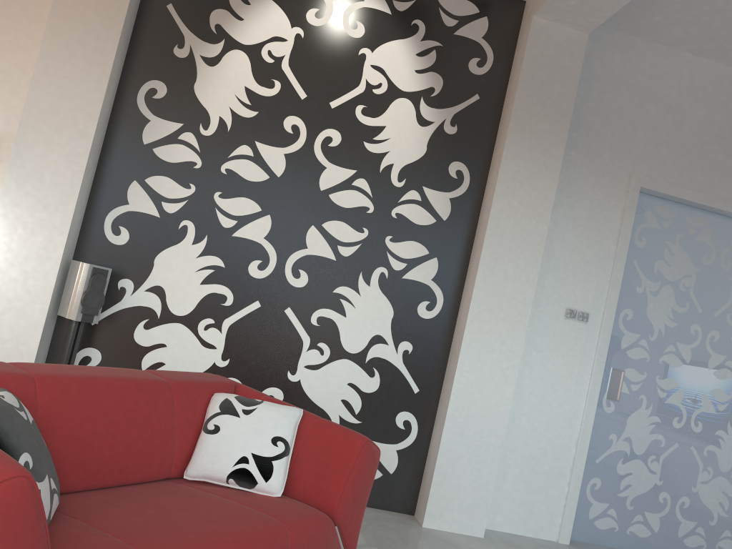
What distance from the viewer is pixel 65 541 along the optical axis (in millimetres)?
1697

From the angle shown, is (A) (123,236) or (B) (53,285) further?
(A) (123,236)

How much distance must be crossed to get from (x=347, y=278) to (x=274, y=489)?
69.6 inches

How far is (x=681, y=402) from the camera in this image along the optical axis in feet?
14.8

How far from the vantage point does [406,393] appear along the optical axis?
4081mm

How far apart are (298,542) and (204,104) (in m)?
2.73

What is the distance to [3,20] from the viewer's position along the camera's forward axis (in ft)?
12.3

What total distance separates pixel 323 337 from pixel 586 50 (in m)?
2.67

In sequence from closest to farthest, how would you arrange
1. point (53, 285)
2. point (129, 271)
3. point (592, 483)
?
point (53, 285)
point (129, 271)
point (592, 483)

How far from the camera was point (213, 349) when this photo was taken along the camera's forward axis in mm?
3890

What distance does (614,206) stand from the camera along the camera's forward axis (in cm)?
436

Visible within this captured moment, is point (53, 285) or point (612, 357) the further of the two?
point (612, 357)

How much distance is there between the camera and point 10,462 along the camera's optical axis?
1364 millimetres

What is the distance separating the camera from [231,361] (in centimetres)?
390

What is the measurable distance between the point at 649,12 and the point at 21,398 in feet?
13.7

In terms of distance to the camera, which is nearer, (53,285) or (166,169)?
(53,285)

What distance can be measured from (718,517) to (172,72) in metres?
4.79

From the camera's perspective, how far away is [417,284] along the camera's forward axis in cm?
412

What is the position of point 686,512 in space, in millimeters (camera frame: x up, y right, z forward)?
(-1678, 2264, 4476)

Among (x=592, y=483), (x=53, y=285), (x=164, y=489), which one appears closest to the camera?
(x=164, y=489)

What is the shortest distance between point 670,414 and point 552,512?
1117 millimetres

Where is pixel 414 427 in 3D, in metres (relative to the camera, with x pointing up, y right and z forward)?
(-0.99, 0.31, 4.08)

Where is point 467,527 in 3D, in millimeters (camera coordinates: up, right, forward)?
(-1563, 628, 3911)
